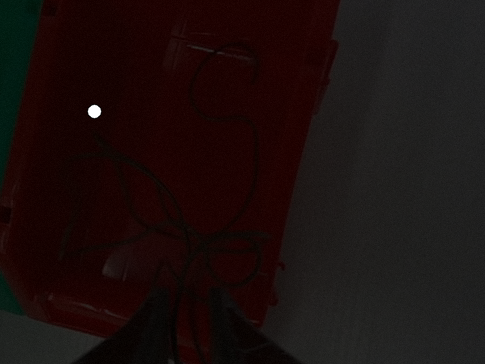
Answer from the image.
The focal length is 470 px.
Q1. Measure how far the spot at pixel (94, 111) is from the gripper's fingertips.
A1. 5.1 inches

